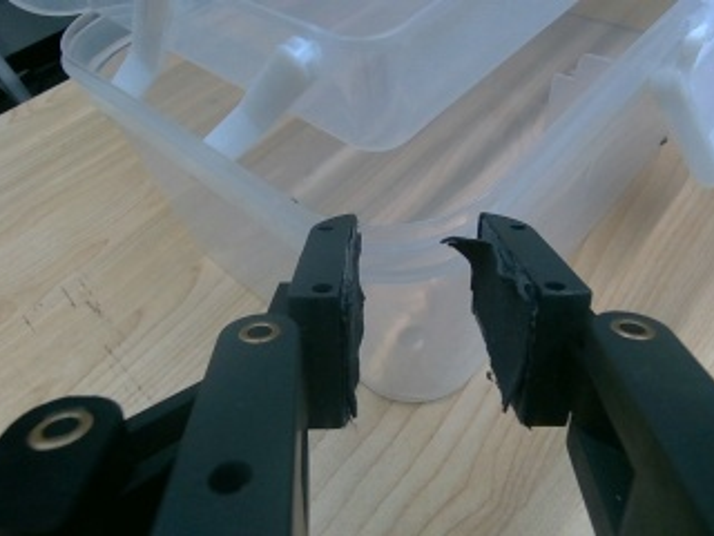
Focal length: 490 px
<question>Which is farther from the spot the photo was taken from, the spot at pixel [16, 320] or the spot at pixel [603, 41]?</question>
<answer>The spot at pixel [603, 41].</answer>
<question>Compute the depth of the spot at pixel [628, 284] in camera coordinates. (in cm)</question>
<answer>20.6 cm.</answer>
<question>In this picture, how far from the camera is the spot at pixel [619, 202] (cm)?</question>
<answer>23.4 cm.</answer>
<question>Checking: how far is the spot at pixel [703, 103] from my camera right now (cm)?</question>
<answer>15.5 cm.</answer>
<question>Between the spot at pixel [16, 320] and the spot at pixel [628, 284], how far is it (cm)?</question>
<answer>28.8 cm.</answer>
